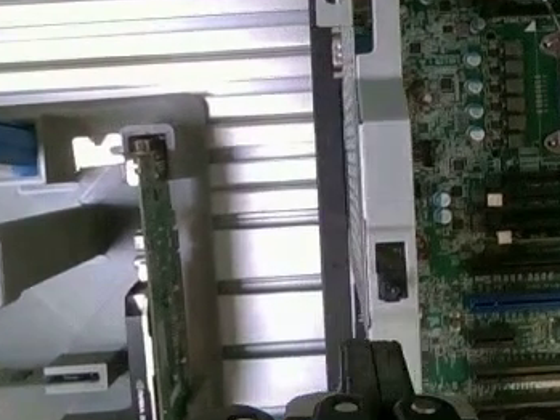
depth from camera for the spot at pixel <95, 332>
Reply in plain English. 38.6 cm or so.
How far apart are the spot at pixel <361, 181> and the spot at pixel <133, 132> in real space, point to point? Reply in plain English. About 17.0 cm.
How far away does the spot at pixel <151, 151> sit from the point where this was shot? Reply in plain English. That's 32.2 cm.
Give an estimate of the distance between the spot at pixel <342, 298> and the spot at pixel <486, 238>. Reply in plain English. Around 8.9 cm, point to point.
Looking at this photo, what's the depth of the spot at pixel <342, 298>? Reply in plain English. Around 36.4 cm.
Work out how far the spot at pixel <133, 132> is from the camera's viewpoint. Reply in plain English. It's 33.8 cm away.
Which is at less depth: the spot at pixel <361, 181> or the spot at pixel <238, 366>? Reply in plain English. The spot at pixel <361, 181> is closest.
